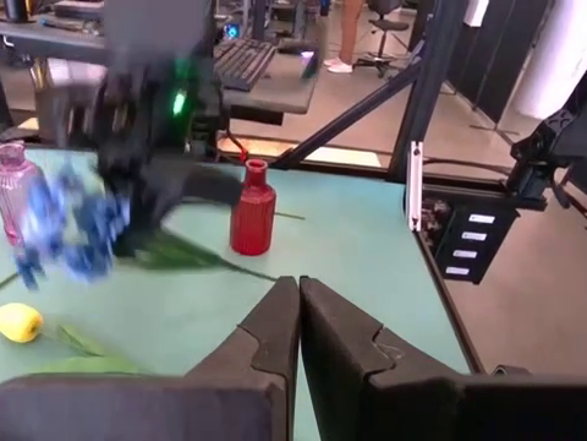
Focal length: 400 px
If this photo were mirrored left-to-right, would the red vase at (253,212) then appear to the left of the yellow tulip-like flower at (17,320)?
yes
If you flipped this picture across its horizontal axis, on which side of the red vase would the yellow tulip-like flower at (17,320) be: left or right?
left
